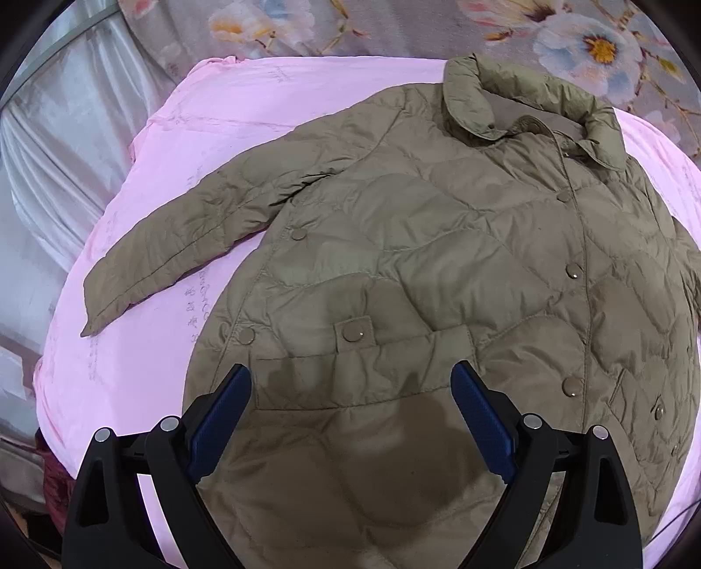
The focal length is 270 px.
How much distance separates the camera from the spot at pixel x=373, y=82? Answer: 33 cm
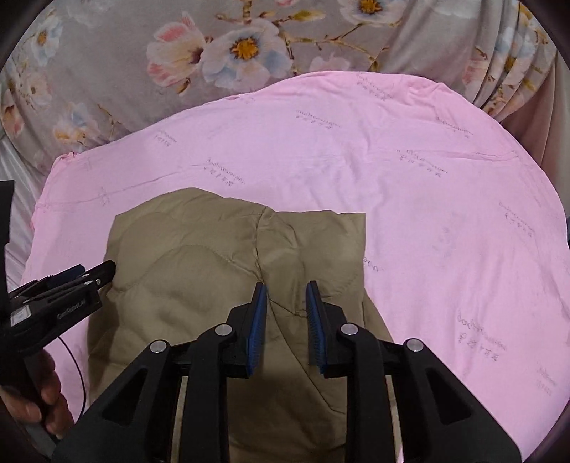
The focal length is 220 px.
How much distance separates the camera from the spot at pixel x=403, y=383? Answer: 5 cm
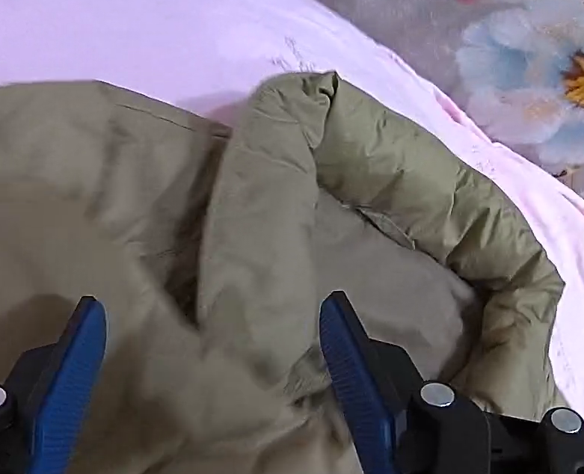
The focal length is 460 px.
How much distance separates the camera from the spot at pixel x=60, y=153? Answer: 17 cm
